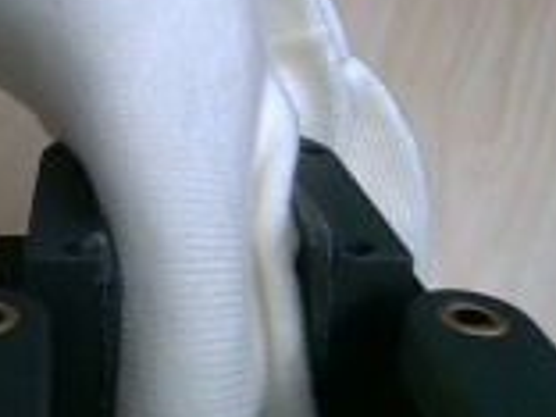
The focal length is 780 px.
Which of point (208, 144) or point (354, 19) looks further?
point (354, 19)

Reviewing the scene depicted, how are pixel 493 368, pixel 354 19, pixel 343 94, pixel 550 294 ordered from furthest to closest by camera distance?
pixel 354 19 > pixel 550 294 > pixel 343 94 > pixel 493 368

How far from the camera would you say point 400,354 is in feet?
0.255

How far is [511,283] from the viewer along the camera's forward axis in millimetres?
214

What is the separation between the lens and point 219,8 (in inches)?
3.47

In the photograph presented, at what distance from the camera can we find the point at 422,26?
0.813 feet

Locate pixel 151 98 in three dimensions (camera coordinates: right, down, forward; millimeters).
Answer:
(-14, -12, 81)

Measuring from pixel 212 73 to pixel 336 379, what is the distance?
0.115 feet

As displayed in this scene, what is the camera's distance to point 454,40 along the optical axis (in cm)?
24.9

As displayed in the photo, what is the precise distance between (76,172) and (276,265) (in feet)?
0.085

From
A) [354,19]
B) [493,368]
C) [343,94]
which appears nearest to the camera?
[493,368]

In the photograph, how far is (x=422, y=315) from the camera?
0.077 metres

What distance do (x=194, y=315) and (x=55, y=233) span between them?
0.054 ft

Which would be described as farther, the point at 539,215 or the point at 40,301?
the point at 539,215

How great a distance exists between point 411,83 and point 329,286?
163mm

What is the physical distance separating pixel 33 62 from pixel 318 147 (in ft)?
0.134

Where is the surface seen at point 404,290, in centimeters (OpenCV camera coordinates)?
(1.2, 0.8, 8.3)

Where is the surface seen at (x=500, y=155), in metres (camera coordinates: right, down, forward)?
(0.060, -0.016, 0.233)

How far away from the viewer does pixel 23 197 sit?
176 millimetres

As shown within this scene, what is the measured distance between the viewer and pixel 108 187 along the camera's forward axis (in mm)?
82

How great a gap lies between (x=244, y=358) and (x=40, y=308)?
0.022 meters

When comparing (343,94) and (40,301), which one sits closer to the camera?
(40,301)

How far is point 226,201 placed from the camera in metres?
0.083
